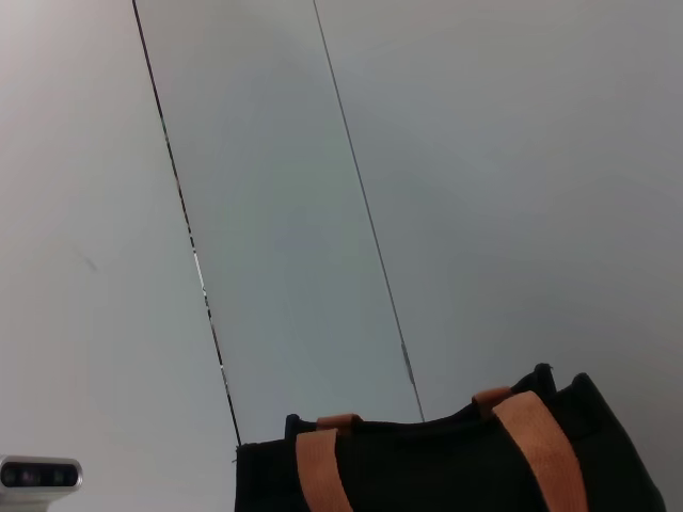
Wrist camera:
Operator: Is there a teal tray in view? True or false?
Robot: False
Operator: What's the distance to the surface at column 523, row 352 from the camera position?
Robot: Somewhere near 63.4 centimeters.
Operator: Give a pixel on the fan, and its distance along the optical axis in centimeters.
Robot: I don't see the fan anywhere in the frame.
Operator: Locate the pale panelled wall and estimate the distance from the camera (centimeters).
Robot: column 321, row 213, 82.0 centimeters
Operator: Is the surface at column 56, row 206 in excess of 180 centimeters from the lens? True or false?
Robot: False
